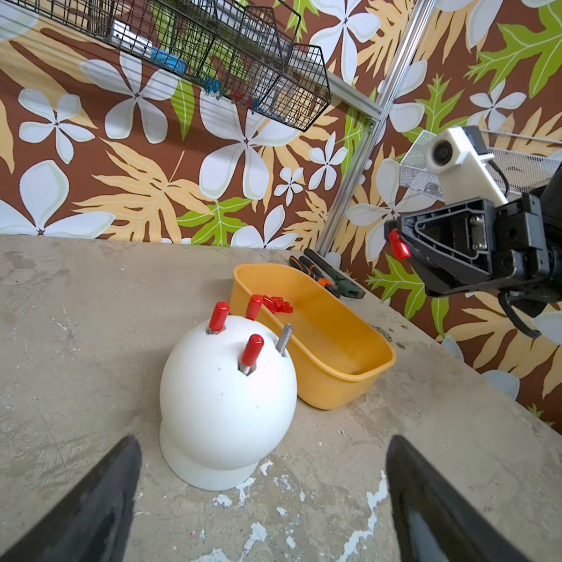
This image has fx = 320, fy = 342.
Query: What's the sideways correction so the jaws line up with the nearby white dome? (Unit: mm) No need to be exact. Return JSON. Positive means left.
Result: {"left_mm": 28}
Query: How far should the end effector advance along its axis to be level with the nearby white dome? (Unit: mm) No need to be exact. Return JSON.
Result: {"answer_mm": 98}
